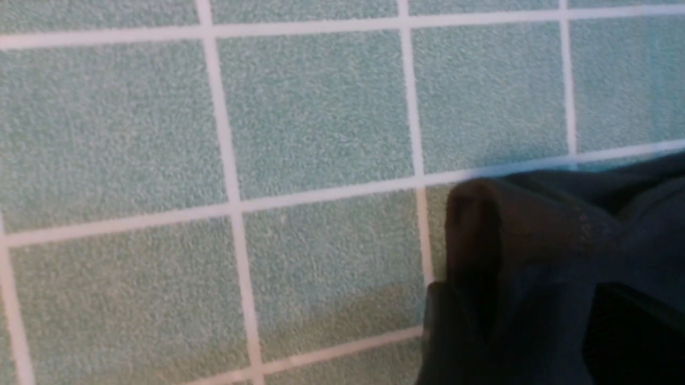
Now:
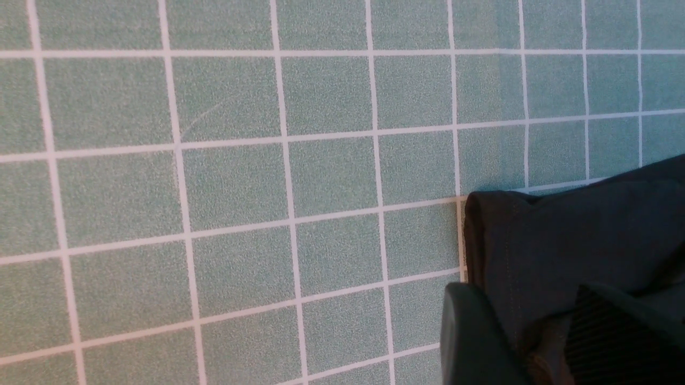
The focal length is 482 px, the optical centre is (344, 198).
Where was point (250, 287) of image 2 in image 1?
[148, 344]
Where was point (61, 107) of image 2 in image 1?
out of view
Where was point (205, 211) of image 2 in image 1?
[34, 189]
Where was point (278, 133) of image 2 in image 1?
[195, 21]
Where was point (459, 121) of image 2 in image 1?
[577, 5]
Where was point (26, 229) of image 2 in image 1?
out of view
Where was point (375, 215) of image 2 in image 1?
[409, 193]
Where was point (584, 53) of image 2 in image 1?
out of view
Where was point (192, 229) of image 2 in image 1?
[9, 227]
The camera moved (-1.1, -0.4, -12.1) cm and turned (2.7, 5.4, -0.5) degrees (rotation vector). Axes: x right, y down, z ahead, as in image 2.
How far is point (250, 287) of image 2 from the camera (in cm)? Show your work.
Match in image 1: (148, 344)
Lens distortion: small
Corrected for the turn = (148, 344) rotated by (-2.7, -5.4, 0.5) degrees = (88, 374)
Disparity in x = 88 − 250 = -162 px
Pixels from centre = 88 − 344 = -256 px
Depth = (focal length × move right − pixels from centre × move ahead) ÷ disparity = (482 × (-1.1) − (-256) × (-12.1)) ÷ (-162) = (-530.2 − 3097.6) ÷ (-162) = -3627.8 ÷ (-162) = 22.4 cm
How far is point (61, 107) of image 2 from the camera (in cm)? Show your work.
Match in image 1: out of view, so can't triangulate
Depth ≈ 19.0 cm
